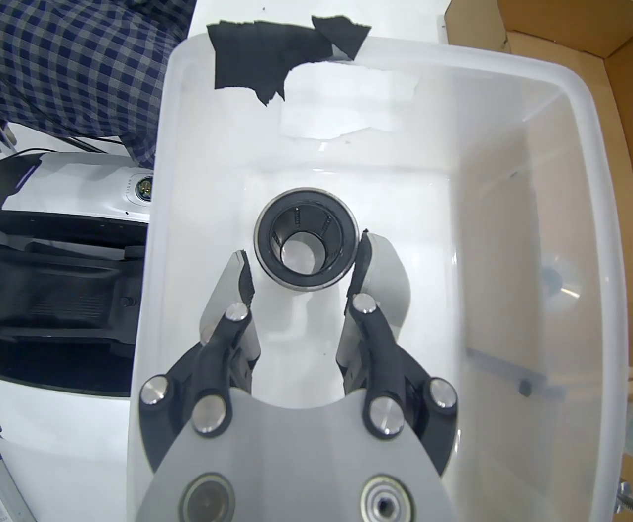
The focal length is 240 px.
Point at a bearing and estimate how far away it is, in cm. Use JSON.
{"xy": [341, 233], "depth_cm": 11.4}
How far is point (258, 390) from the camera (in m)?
0.17
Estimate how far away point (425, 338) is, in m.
0.17
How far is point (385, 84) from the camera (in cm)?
11.2
